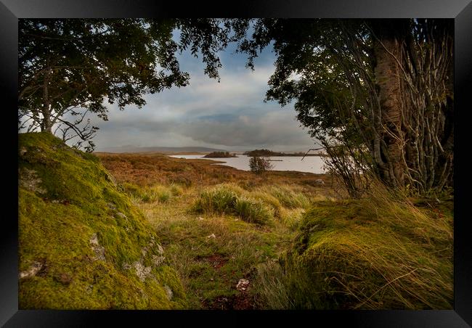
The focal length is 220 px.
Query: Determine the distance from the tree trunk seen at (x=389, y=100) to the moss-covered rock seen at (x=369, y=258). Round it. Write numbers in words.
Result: seven feet
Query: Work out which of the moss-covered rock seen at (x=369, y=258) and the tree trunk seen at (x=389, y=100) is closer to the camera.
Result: the moss-covered rock
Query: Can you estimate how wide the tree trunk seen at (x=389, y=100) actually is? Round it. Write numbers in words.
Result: one foot
